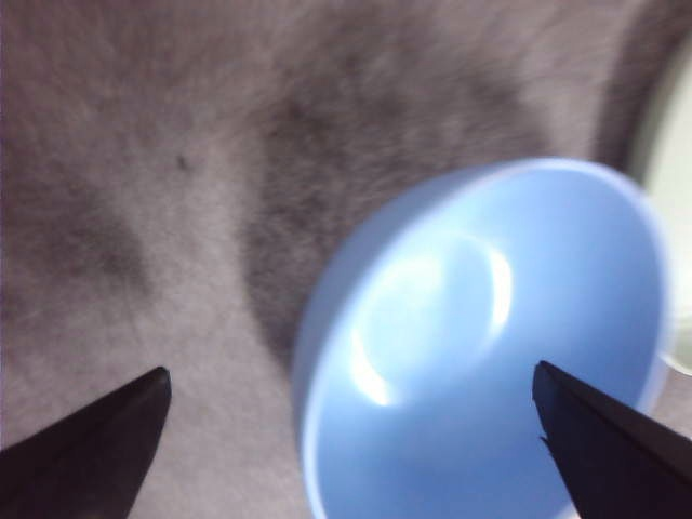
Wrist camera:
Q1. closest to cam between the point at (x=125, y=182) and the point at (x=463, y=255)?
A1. Between the point at (x=125, y=182) and the point at (x=463, y=255), the lens is nearest to the point at (x=125, y=182).

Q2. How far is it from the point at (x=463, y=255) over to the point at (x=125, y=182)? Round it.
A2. The distance of the point at (x=463, y=255) from the point at (x=125, y=182) is about 5 inches.

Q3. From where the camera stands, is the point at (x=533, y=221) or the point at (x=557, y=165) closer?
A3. Comparing the point at (x=533, y=221) with the point at (x=557, y=165), the nearer to the camera is the point at (x=557, y=165).

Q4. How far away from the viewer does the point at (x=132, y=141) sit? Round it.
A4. In this image, the depth of the point at (x=132, y=141) is roughly 5 inches.

